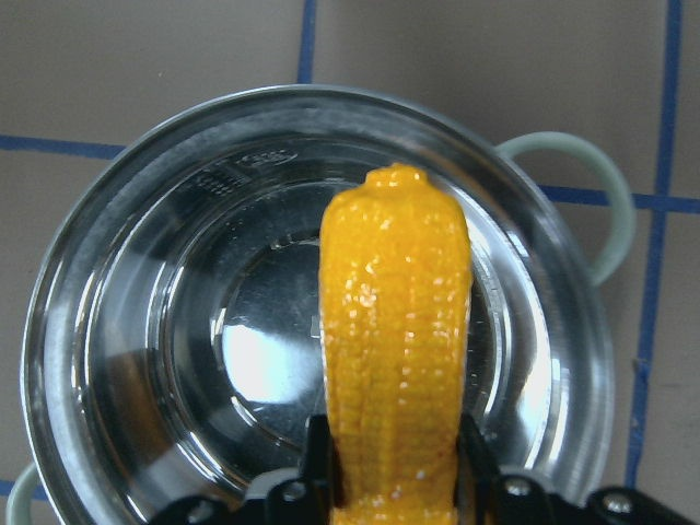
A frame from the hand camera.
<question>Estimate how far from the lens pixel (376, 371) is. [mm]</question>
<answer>around 134 millimetres</answer>
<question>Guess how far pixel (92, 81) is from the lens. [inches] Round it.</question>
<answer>around 13 inches</answer>
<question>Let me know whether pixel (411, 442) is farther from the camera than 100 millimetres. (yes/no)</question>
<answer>yes</answer>
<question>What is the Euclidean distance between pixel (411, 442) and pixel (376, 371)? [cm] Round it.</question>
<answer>around 2 centimetres</answer>
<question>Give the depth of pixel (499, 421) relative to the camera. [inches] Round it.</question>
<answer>around 10 inches</answer>
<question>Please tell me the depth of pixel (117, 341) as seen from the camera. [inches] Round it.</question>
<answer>around 10 inches</answer>
